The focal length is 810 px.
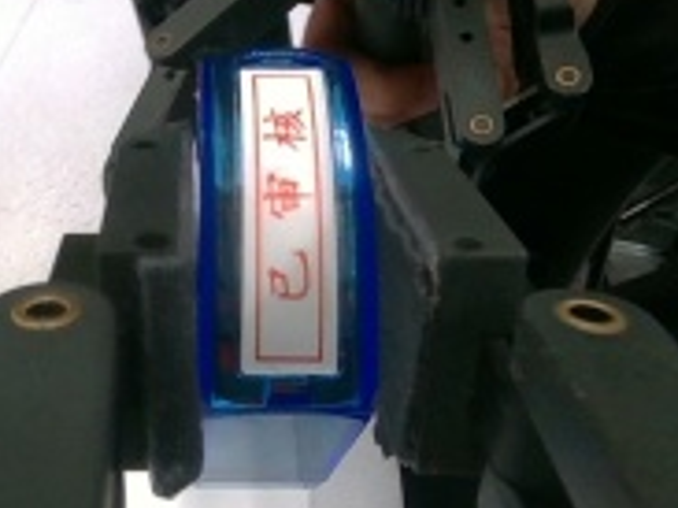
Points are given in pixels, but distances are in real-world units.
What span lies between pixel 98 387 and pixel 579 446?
4.0cm

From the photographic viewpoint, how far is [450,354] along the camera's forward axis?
0.292 ft

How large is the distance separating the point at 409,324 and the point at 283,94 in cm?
3.1

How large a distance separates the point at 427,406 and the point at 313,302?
17 millimetres

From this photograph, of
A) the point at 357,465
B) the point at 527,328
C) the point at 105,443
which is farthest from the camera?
the point at 357,465

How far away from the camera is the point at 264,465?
11.1 cm

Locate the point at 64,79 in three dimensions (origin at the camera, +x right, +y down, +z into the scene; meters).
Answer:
(-0.142, -0.091, 0.404)

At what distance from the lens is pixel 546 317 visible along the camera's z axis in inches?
3.22

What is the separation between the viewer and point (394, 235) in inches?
3.75

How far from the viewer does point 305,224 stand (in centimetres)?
9.3

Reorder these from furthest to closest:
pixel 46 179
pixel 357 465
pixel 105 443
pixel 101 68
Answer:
pixel 101 68 → pixel 46 179 → pixel 357 465 → pixel 105 443

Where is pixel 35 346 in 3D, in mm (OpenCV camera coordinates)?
(-28, 8, 70)

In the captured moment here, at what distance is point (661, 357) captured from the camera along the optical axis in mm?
78

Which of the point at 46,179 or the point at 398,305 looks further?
the point at 46,179

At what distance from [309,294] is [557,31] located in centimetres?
14.3

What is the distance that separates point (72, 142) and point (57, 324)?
12.55 inches

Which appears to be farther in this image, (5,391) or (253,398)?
(253,398)

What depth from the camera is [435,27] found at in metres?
0.202

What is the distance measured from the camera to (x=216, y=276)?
9.1cm

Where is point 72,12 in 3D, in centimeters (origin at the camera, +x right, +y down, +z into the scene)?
(-15.5, -14.0, 45.2)

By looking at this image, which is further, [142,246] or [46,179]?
[46,179]

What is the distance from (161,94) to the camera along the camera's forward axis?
0.210 m

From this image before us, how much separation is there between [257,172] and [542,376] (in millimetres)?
38
